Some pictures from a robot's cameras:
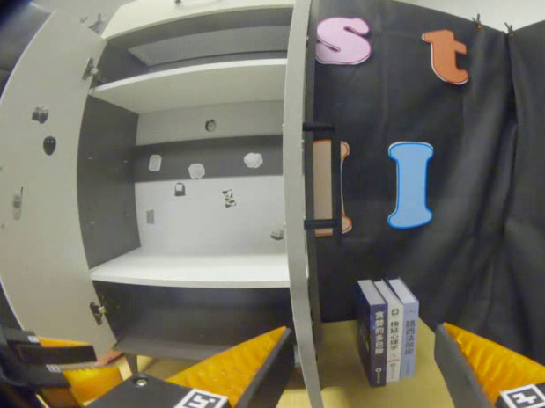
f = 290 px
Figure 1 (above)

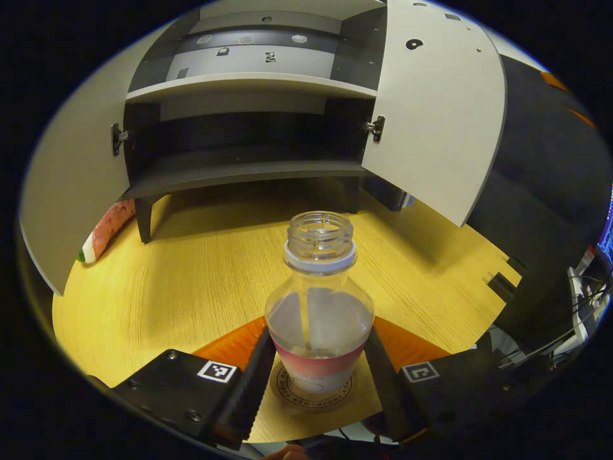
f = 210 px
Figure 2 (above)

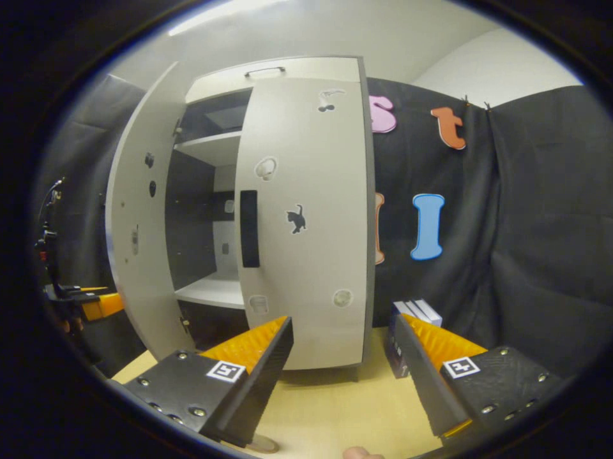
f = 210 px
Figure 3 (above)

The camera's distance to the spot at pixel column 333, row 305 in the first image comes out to 35.6 in.
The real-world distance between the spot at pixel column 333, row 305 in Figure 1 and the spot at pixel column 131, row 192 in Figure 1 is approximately 30.4 in.
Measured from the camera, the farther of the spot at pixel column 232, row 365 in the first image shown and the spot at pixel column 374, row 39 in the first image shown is the spot at pixel column 374, row 39 in the first image shown.
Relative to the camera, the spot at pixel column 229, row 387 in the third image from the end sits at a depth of 3.6 in.
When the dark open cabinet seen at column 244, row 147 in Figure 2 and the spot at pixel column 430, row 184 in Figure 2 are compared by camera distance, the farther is the dark open cabinet seen at column 244, row 147 in Figure 2.
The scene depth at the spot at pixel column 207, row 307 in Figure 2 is 8.3 in.
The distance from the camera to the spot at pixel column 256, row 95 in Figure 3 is 16.2 in.
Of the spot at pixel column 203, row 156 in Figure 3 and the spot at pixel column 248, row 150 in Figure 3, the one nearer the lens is the spot at pixel column 248, row 150 in Figure 3.
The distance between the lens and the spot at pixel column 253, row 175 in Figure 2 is 11.1 in.
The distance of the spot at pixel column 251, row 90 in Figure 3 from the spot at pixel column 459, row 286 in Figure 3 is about 45.6 in.
